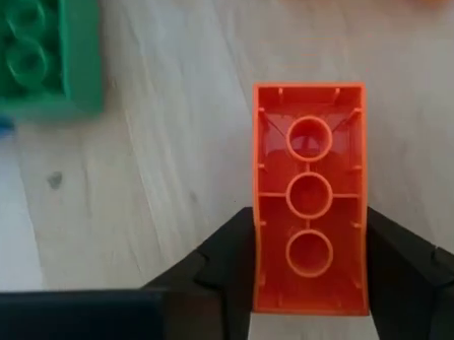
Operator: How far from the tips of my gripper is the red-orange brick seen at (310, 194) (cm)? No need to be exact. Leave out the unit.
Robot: 2
